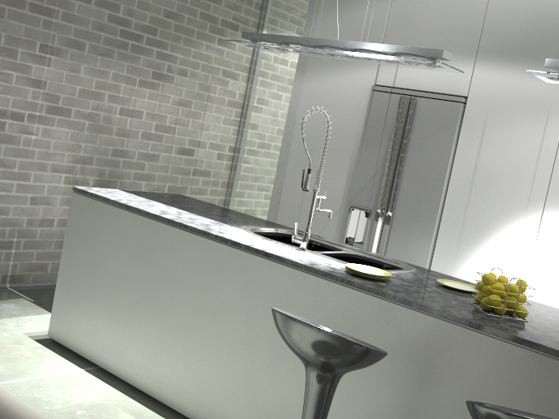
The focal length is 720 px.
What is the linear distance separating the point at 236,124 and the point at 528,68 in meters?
3.15

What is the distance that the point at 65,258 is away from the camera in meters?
4.46

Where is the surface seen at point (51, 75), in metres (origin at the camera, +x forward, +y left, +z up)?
(5.40, 1.70, 1.00)

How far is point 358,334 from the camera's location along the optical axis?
3.11 m

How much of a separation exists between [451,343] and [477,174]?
86.7 inches

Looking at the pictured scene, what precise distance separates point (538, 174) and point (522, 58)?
77 cm

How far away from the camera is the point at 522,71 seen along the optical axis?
15.2 feet

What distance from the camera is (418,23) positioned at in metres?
5.12

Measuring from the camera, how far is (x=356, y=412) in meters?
3.10

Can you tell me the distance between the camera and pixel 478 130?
4.81 meters

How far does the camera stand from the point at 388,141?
17.0 feet

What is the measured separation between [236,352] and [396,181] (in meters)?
2.08

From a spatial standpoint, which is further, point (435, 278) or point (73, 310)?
point (73, 310)

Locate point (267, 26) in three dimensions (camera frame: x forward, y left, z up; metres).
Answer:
(6.87, 0.11, 1.75)

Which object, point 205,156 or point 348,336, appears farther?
point 205,156

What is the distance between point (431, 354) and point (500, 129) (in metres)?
2.29

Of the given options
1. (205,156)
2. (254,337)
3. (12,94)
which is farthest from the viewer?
(205,156)

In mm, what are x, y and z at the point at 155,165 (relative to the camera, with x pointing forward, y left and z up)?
(6352, 1089, 390)

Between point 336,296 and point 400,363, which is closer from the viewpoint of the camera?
point 400,363

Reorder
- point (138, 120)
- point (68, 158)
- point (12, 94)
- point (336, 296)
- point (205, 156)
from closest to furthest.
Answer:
point (336, 296)
point (12, 94)
point (68, 158)
point (138, 120)
point (205, 156)

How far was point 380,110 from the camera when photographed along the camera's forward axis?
5.25m

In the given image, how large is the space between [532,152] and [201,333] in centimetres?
241

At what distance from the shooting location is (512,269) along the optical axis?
4.63 m
